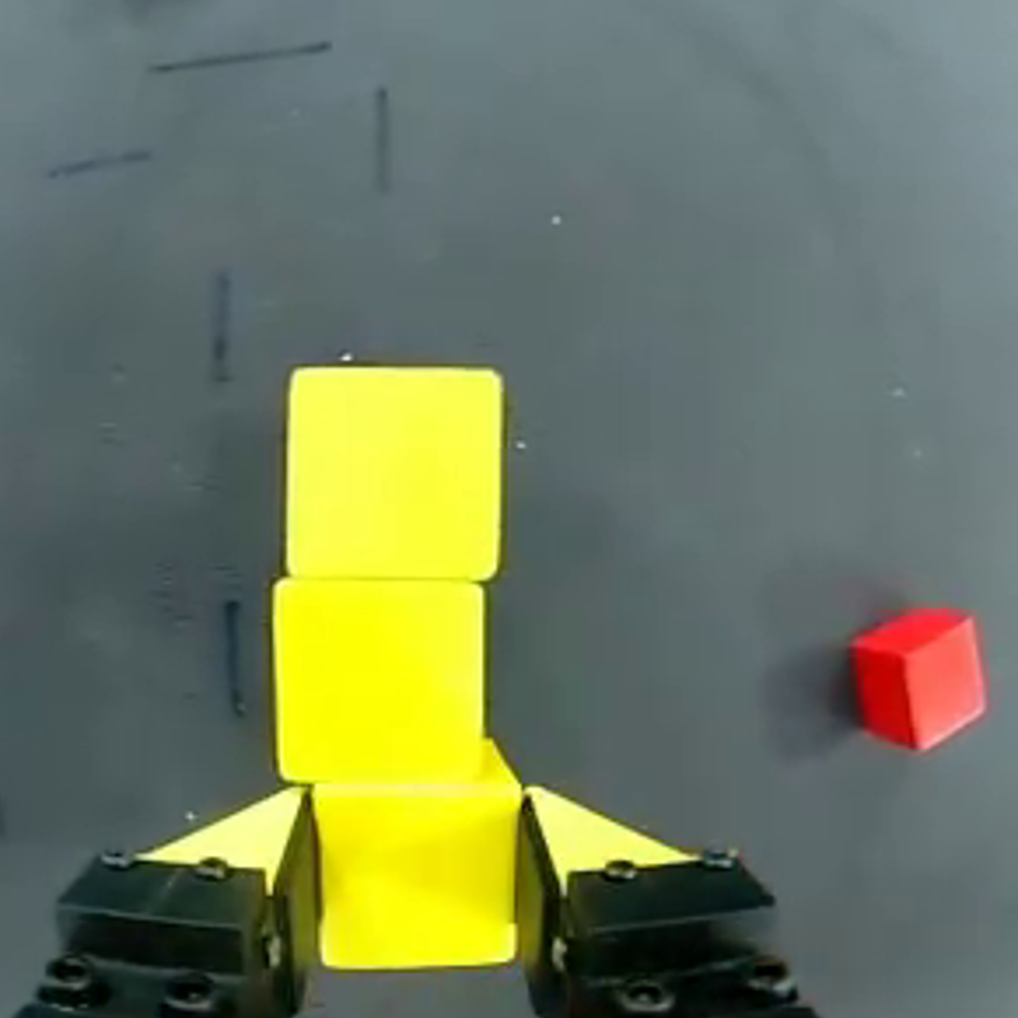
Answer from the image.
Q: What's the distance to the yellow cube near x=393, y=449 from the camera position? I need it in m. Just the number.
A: 0.104
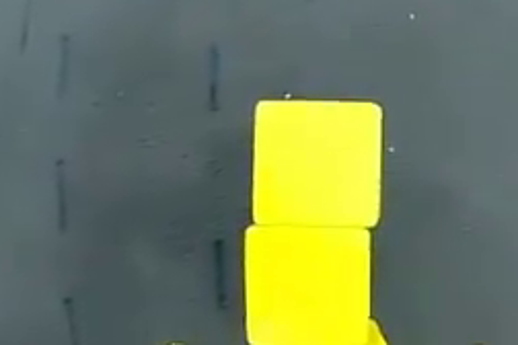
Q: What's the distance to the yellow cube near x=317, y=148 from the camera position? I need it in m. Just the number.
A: 0.103
